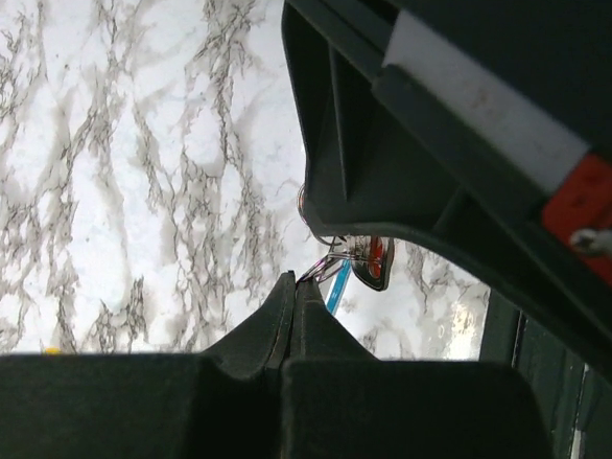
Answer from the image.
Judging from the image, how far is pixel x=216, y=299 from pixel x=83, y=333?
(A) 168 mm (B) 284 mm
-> A
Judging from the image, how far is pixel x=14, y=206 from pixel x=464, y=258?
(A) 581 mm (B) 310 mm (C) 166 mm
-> A
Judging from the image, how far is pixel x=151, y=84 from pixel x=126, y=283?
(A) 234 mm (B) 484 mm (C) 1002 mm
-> A
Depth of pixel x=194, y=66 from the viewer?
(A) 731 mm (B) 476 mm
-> B
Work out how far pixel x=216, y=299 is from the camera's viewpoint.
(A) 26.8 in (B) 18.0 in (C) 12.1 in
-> B
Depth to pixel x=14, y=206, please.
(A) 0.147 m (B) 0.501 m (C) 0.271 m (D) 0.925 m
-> B
